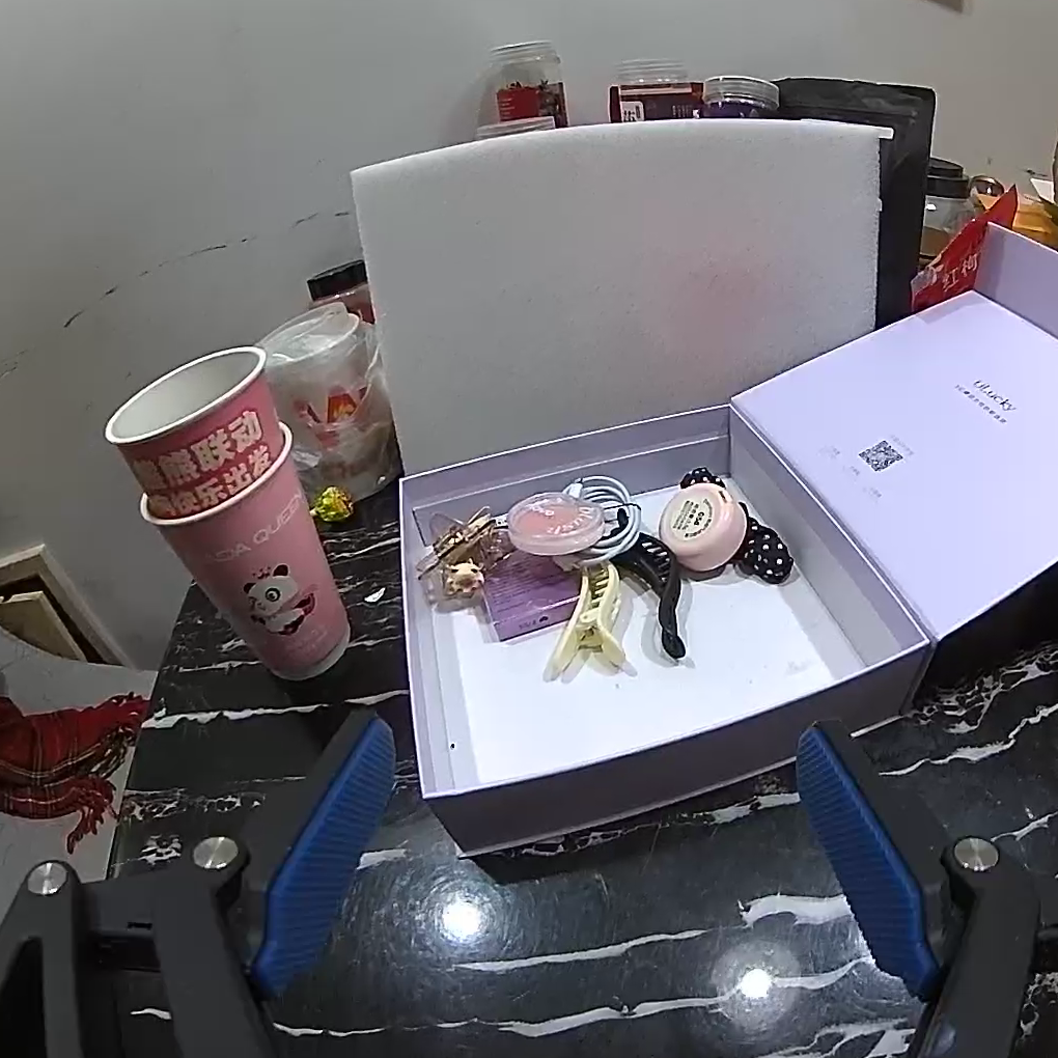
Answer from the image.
In a horizontally flipped copy of this photo, which side of the polka-dot bow would the pink compact be on: left or right? right
To start with the rightmost of the two items in the image, which should the arm pick up, the pink compact or the polka-dot bow? the polka-dot bow
